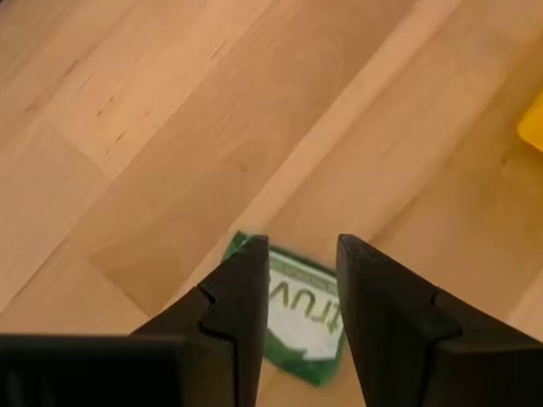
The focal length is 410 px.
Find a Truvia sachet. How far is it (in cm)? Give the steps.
Pixel: (302, 315)
Endpoints: (302, 378), (308, 260)
Apparent span = sqrt((308 - 302)**2 + (378 - 260)**2) = 118 px
True span ~ 3.9 cm
Depth = focal length * true span / apparent span = 410 * 3.9 / 118 = 13.6 cm
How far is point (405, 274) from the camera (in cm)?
7.9
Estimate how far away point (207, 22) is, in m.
0.164
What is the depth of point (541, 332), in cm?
13.6
